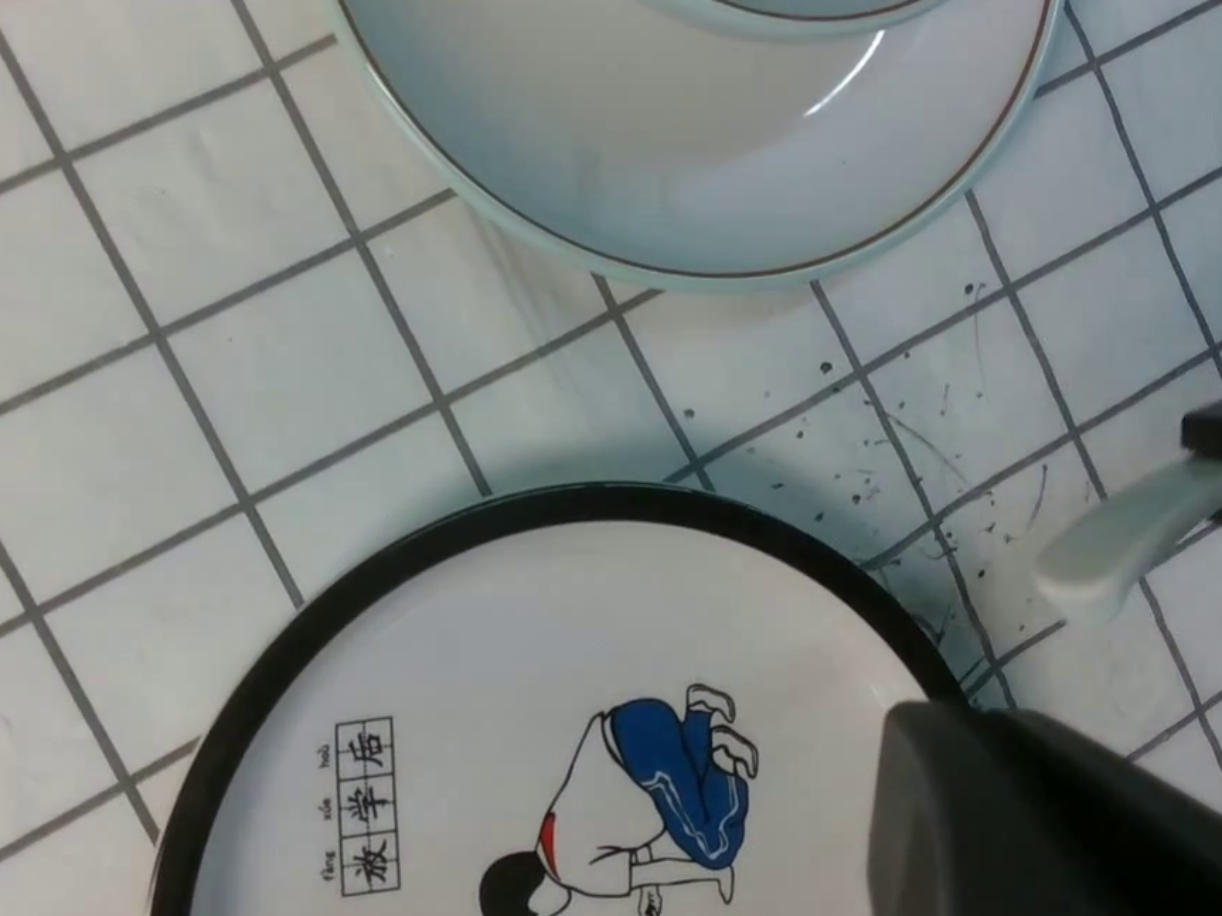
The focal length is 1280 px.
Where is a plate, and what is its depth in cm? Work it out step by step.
Location: (720, 149)
Edges: (392, 112), (1017, 112)
Span in the image = 1017 - 392 = 625 px
Physical span ~ 14.5 cm
Depth = focal length * physical span / span in the image = 1280 * 14.5 / 625 = 29.7 cm
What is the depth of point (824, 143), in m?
0.297
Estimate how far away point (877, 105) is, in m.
0.299
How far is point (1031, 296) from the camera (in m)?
0.320
